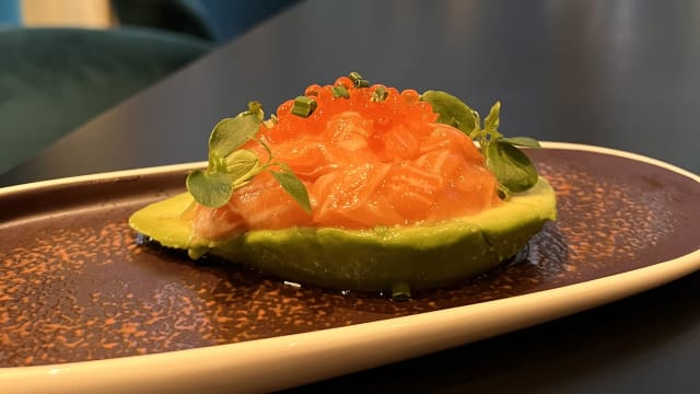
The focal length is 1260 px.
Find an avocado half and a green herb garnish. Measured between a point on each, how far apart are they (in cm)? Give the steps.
Avocado half: pixel (369, 246), depth ≈ 31.7 cm
Green herb garnish: pixel (240, 163), depth ≈ 33.8 cm
Offset across the image ≈ 4.1 cm
Depth offset = 33.8 − 31.7 = 2.1 cm
Straight-line distance = √(offset across the image² + depth offset²) = √(4.1² + 2.1²) = 4.6 cm
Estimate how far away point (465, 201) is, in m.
0.33
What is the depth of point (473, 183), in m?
0.34
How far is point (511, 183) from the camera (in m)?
0.34
